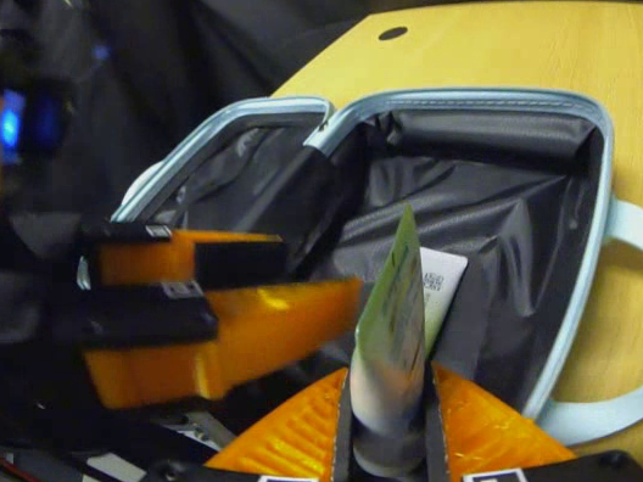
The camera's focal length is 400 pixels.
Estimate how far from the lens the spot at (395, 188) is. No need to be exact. Approximately 36 cm.
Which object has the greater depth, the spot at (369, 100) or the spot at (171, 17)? The spot at (171, 17).
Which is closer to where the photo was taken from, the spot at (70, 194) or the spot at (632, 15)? The spot at (632, 15).
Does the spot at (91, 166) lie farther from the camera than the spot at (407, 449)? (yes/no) Yes.
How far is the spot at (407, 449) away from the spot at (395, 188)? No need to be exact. Approximately 29 cm.
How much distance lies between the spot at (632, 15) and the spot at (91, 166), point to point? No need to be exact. Approximately 100 cm.
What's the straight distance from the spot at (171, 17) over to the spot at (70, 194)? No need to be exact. Approximately 48 cm.
